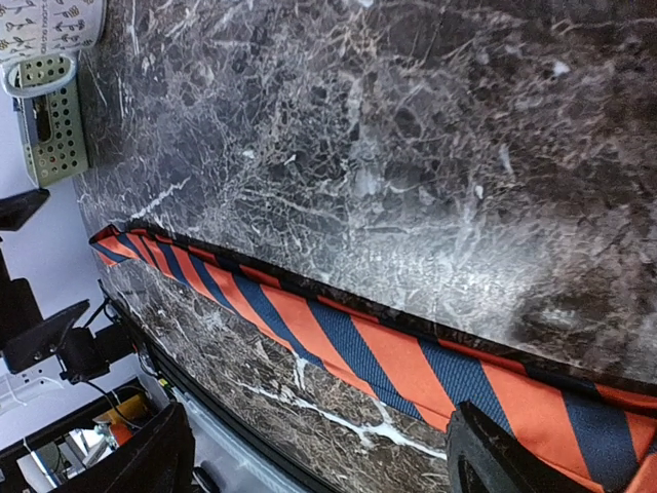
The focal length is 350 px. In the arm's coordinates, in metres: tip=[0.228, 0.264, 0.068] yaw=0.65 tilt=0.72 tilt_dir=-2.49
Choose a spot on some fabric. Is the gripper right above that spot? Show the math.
Fabric: pixel (578, 425)
Going straight down, the gripper lands at: (409, 339)
Offset right in the picture ≈ 0.072 m
Offset up in the picture ≈ -0.006 m
Picture right, in the arm's axes = (cos(yaw), sin(yaw)) = (cos(0.65), sin(0.65)) = (0.796, 0.605)
Picture up, in the arm's axes = (-sin(yaw), cos(yaw)) = (-0.605, 0.796)
Move = offset right · picture right + offset up · picture up = 0.072 · (0.796, 0.605) + (-0.006) · (-0.605, 0.796) = (0.061, 0.039) m
Goal = tip + move = (0.228, 0.264) + (0.061, 0.039) = (0.289, 0.303) m
Distance to move = √(0.061² + 0.039²) = 0.072 m
Lined up (within 0.02 m)? 0.072 ≥ 0.02, so no
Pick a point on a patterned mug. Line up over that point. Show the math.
Patterned mug: pixel (72, 21)
Going straight down, the gripper lands at: (409, 339)
Offset right in the picture ≈ -0.313 m
Offset up in the picture ≈ 0.179 m
Picture right, in the arm's axes = (cos(yaw), sin(yaw)) = (cos(0.65), sin(0.65)) = (0.796, 0.605)
Picture up, in the arm's axes = (-sin(yaw), cos(yaw)) = (-0.605, 0.796)
Move = offset right · picture right + offset up · picture up = -0.313 · (0.796, 0.605) + 0.179 · (-0.605, 0.796) = (-0.357, -0.047) m
Goal = tip + move = (0.228, 0.264) + (-0.357, -0.047) = (-0.129, 0.217) m
Distance to move = √((-0.357)² + (-0.047)²) = 0.360 m
Lined up to begin with (within 0.02 m)? 0.360 ≥ 0.02, so no
